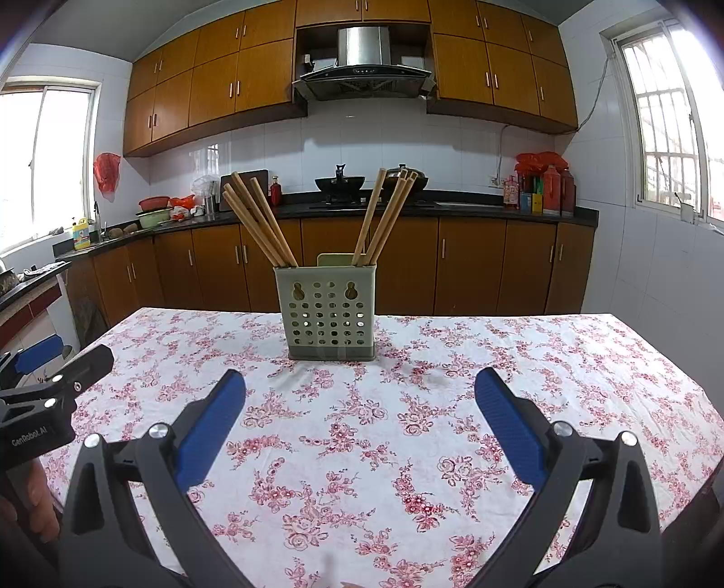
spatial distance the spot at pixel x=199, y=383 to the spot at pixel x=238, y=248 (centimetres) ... 139
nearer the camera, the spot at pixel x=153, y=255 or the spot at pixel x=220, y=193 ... spot at pixel x=153, y=255
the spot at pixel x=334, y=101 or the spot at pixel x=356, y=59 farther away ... spot at pixel x=334, y=101
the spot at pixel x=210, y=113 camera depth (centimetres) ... 143
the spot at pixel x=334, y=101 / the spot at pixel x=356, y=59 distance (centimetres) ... 43
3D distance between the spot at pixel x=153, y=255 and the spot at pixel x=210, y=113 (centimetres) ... 109
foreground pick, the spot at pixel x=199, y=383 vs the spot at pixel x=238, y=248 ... spot at pixel x=199, y=383
